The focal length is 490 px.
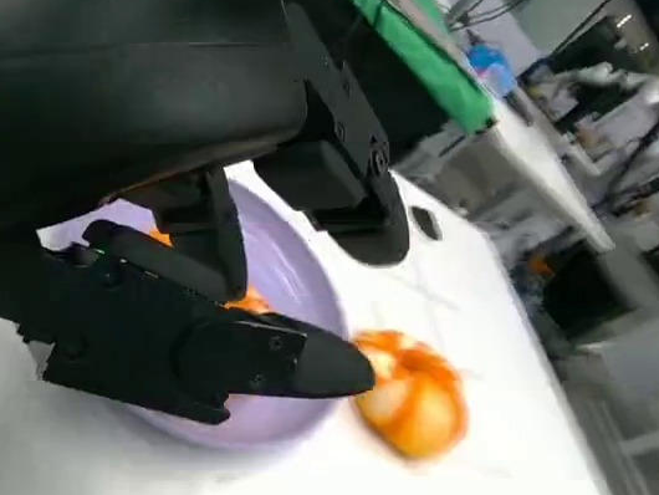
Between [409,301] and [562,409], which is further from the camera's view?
[562,409]

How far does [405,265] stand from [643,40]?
5075mm

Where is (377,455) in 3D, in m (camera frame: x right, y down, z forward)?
(0.034, 0.147, 0.341)

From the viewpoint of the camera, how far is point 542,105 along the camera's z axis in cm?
282.6

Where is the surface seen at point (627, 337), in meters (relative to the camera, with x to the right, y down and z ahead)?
(1.849, 0.563, 3.056)

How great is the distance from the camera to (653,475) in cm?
273.3

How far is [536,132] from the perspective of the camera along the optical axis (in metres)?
1.596

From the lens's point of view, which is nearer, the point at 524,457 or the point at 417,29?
the point at 524,457

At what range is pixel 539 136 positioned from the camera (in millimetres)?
1583

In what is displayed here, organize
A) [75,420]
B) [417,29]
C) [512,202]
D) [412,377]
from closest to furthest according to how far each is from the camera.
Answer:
[75,420] → [412,377] → [417,29] → [512,202]

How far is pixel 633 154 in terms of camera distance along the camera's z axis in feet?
7.584

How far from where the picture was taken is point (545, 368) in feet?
2.197

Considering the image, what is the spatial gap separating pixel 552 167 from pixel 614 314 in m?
1.591

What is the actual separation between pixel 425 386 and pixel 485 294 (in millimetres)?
360

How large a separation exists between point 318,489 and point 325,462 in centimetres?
2.0

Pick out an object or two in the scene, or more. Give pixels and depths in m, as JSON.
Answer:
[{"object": "bread", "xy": [415, 396], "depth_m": 0.339}, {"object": "plate", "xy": [290, 289], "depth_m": 0.367}]

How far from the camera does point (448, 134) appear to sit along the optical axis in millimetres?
1023

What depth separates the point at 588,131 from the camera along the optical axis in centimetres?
348.7
